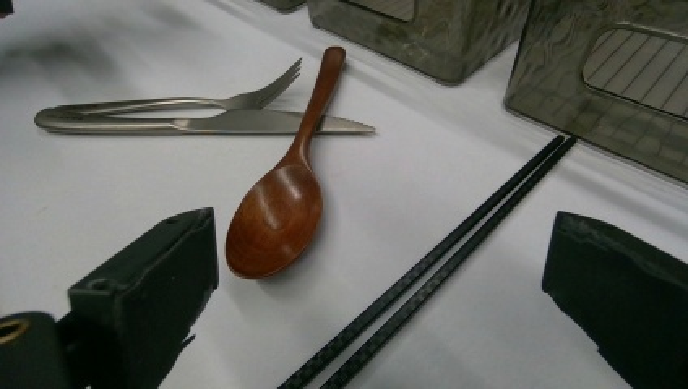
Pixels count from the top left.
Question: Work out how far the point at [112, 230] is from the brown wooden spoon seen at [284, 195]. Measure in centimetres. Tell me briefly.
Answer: approx 9.6 cm

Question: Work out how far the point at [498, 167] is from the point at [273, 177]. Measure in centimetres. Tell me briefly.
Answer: approx 11.5 cm

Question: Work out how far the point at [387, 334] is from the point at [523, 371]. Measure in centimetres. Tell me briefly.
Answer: approx 4.8 cm

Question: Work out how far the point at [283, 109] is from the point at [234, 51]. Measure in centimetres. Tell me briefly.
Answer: approx 9.7 cm

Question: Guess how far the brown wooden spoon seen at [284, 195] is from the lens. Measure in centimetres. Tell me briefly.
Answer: The camera is 16.8 cm from the brown wooden spoon seen at [284, 195].

